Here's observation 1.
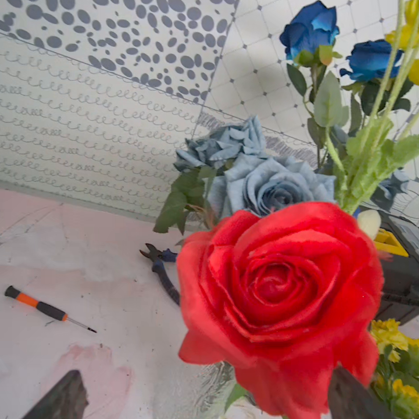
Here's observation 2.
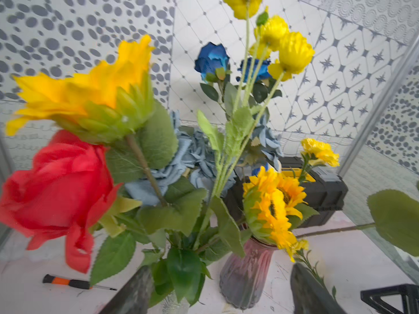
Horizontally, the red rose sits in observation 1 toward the right.
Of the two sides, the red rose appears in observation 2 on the left.
